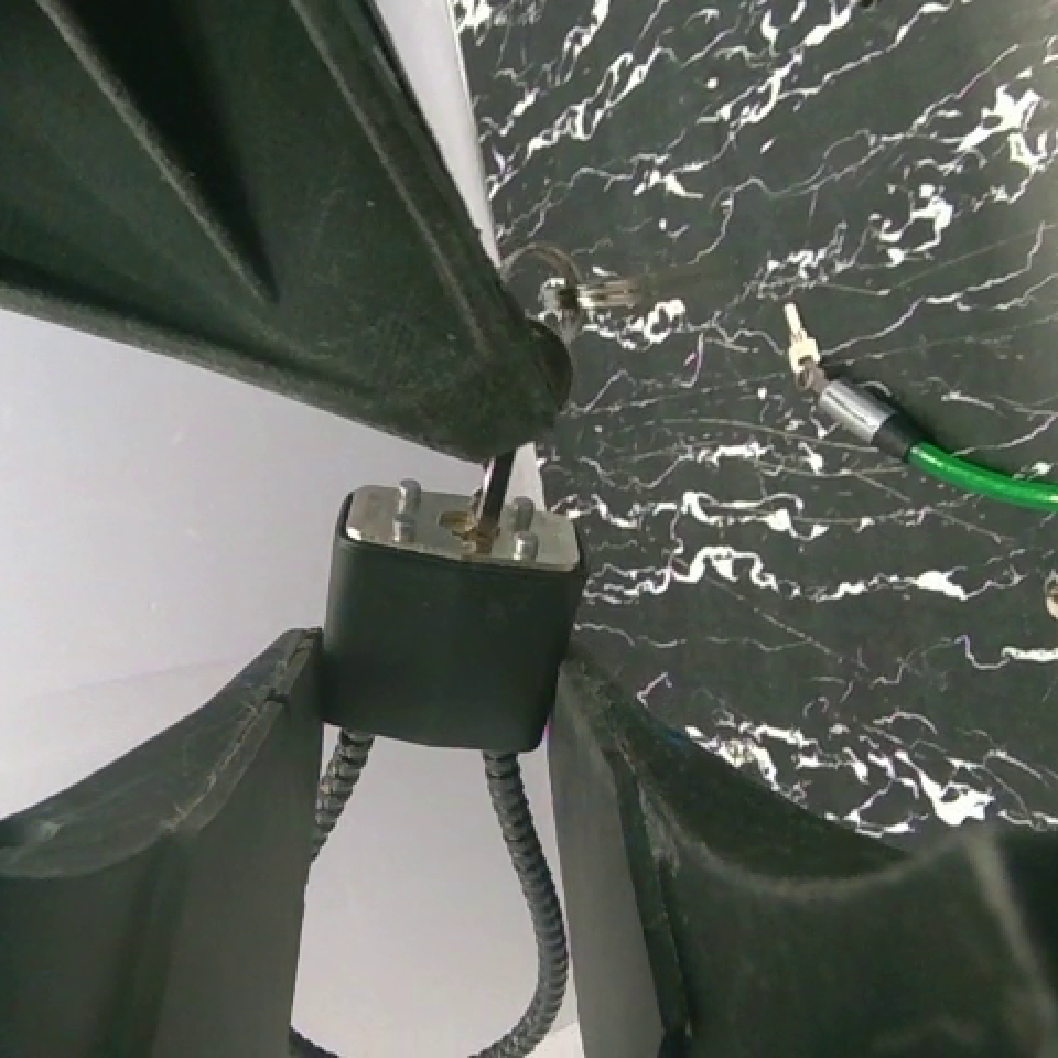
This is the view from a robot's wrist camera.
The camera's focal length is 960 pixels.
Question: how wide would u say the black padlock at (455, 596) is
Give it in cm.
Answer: 3.2 cm

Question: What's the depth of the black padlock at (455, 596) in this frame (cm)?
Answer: 12.3 cm

